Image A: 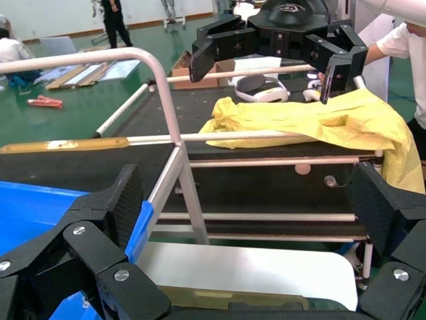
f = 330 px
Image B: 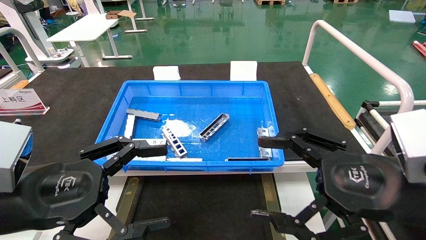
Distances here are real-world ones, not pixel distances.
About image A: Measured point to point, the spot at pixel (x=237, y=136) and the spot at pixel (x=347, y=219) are 575 mm apart.
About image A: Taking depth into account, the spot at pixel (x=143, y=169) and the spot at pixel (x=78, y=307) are 353 mm apart.
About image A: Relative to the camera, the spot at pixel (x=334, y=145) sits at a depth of 1157 mm.
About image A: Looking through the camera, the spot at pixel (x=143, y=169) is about 755 mm away.
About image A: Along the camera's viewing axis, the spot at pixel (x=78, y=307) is 452 mm out.
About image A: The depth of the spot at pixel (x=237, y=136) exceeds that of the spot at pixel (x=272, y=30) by 879 mm.
